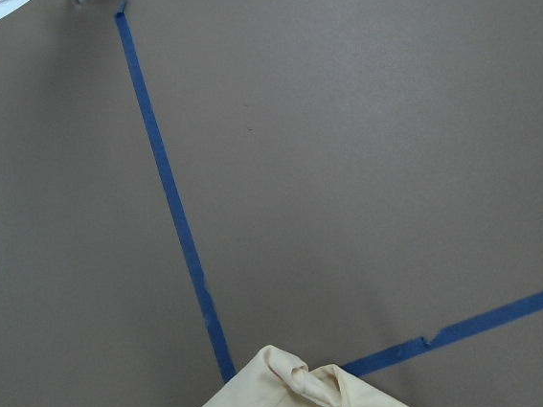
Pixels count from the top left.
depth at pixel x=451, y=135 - 12.4 in
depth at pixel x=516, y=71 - 12.5 in
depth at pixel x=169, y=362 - 12.1 in
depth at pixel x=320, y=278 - 12.0 in
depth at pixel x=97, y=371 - 12.4 in
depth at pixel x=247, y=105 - 13.8 in
